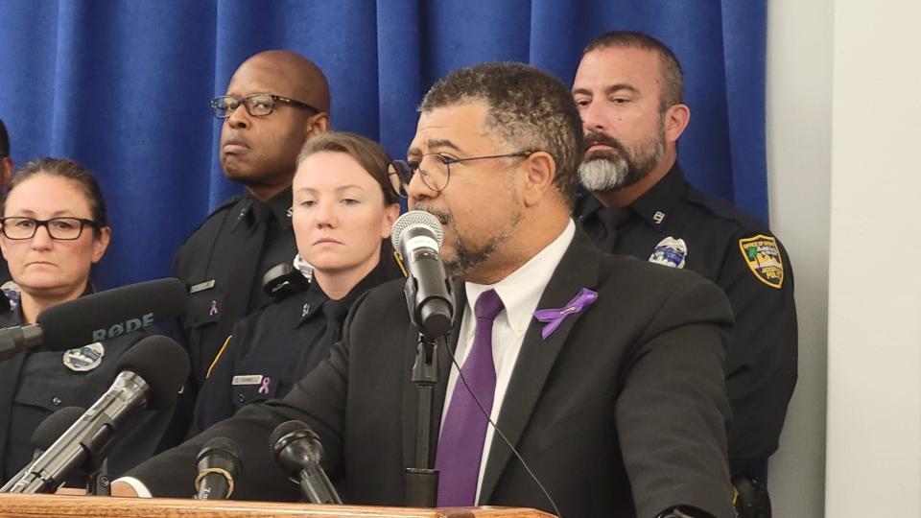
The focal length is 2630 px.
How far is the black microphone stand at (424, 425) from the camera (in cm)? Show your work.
Edges: (429, 339), (420, 507)
True size across the line of sight ≈ 22.3 cm
Size in pixels = sqrt((429 - 420)^2 + (507 - 339)^2) = 168 px
Depth = focal length * true size / size in pixels = 2630 * 22.3 / 168 = 349.1 cm
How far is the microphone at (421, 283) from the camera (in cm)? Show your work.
Edges: (410, 210), (440, 336)
True size across the line of sight ≈ 17.0 cm
Size in pixels = sqrt((440 - 410)^2 + (336 - 210)^2) = 130 px
Depth = focal length * true size / size in pixels = 2630 * 17.0 / 130 = 343.9 cm
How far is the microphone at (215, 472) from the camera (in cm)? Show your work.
Edges: (219, 437), (218, 500)
True size across the line of sight ≈ 8.5 cm
Size in pixels = sqrt((219 - 218)^2 + (500 - 437)^2) = 63 px
Depth = focal length * true size / size in pixels = 2630 * 8.5 / 63 = 354.8 cm
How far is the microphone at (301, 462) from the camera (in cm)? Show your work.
Edges: (286, 421), (318, 503)
True size across the line of sight ≈ 11.7 cm
Size in pixels = sqrt((318 - 286)^2 + (503 - 421)^2) = 88 px
Depth = focal length * true size / size in pixels = 2630 * 11.7 / 88 = 349.7 cm
